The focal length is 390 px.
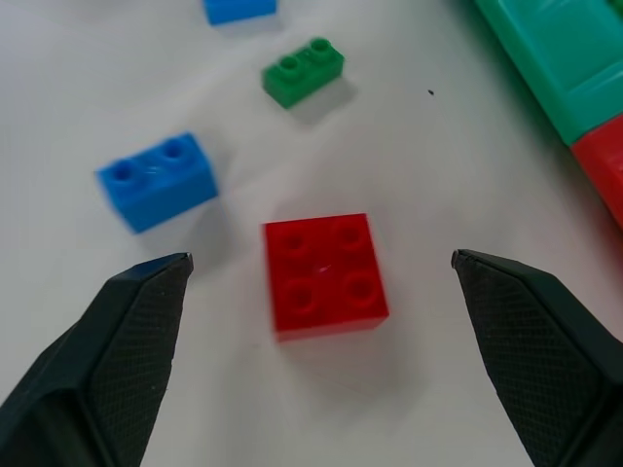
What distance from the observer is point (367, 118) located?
16.7 cm

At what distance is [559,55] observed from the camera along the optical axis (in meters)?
0.15

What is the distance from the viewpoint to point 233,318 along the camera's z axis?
0.12 meters

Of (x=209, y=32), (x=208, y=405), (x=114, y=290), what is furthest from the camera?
(x=209, y=32)

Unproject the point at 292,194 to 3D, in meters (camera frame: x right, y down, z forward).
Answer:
(-0.005, -0.015, 0.149)

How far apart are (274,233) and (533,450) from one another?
0.08 metres

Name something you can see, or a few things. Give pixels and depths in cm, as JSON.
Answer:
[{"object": "red block", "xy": [325, 273], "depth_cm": 11.2}]

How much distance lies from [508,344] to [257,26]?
17.9 cm

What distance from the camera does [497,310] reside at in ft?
0.27

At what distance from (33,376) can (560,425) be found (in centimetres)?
8.4

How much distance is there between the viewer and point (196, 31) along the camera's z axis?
18.8cm

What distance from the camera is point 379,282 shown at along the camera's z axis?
11.1 centimetres

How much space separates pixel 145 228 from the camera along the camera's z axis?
13.9 cm

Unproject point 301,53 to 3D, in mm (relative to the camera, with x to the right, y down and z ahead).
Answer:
(-2, -77, 165)

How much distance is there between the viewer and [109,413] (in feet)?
0.20

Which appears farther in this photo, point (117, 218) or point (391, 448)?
point (117, 218)

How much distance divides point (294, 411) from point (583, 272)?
4.44 inches

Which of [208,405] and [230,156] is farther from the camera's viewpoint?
[230,156]
